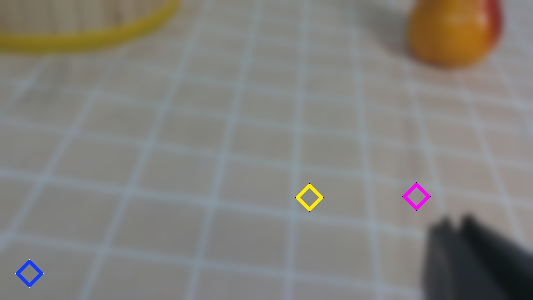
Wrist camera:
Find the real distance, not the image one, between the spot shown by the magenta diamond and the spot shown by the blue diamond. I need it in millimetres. It's about 227 mm.
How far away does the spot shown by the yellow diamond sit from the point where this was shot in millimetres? It's 278 mm away.
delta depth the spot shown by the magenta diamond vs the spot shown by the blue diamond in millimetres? Approximately 71 mm.
